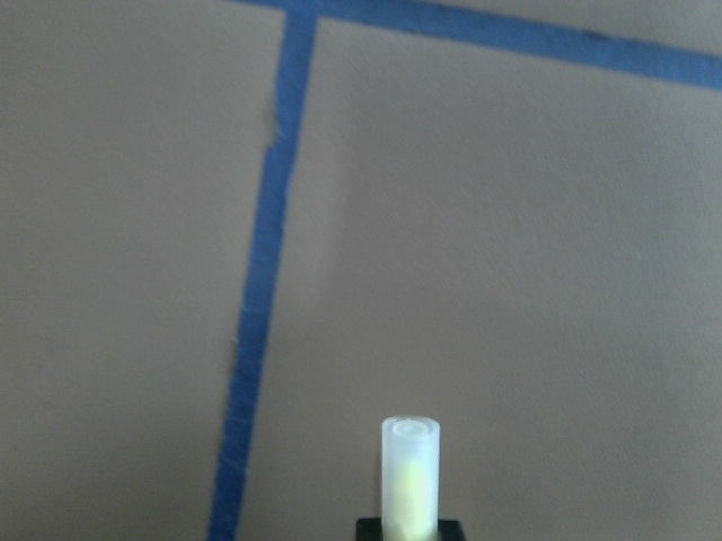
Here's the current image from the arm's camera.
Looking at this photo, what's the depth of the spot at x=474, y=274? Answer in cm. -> ~16.7 centimeters
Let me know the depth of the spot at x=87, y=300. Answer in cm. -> ~16.9 centimeters
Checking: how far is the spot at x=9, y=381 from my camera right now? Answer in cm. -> ~17.1 centimeters
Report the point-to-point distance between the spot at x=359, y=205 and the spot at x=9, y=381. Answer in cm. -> ~12.8 centimeters
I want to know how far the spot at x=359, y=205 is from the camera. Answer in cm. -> ~16.6 centimeters
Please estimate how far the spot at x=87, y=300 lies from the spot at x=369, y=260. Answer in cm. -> ~9.2 centimeters
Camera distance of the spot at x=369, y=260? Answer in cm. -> ~16.7 centimeters
